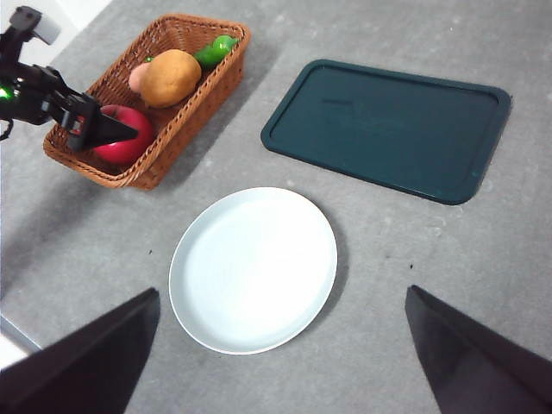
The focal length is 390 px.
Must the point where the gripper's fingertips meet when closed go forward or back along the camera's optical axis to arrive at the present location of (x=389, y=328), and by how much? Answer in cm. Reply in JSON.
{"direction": "forward", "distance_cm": 23.4}

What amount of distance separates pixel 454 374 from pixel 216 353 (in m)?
0.330

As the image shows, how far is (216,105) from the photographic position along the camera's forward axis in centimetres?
55.3

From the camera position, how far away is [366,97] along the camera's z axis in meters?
0.500

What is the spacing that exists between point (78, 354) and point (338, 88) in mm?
491

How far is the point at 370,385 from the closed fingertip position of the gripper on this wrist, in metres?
0.260

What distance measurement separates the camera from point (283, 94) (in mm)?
548

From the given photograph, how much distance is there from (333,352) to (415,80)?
341 mm

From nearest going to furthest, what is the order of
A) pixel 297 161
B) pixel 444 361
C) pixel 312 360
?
pixel 444 361 < pixel 312 360 < pixel 297 161

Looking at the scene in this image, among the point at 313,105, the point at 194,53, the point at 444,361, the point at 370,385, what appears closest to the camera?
the point at 444,361

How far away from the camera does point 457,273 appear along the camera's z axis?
0.365 meters

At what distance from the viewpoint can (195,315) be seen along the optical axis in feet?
1.335

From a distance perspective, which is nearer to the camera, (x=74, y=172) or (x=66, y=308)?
(x=66, y=308)

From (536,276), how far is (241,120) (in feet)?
1.283

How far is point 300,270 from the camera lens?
0.403 m

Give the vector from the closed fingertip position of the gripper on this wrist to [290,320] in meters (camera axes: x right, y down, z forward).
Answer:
(0.006, 0.082, 0.256)

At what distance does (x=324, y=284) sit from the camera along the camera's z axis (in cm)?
38.5

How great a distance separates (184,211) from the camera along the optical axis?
49.1cm

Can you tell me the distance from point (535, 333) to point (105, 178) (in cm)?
46.7

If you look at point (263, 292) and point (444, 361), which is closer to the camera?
point (444, 361)

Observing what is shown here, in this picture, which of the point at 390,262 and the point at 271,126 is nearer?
the point at 390,262

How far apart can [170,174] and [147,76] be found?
0.459ft

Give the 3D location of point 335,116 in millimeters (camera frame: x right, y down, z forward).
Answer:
(67, -114, 497)

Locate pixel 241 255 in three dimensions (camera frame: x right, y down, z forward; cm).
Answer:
(-4.6, 5.6, 43.2)

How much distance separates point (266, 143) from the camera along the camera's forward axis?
0.500m

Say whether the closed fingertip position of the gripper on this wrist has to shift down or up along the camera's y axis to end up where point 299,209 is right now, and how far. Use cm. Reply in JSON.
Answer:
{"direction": "up", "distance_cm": 2.6}

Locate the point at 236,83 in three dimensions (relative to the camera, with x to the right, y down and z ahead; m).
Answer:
(-0.068, -0.181, 0.574)
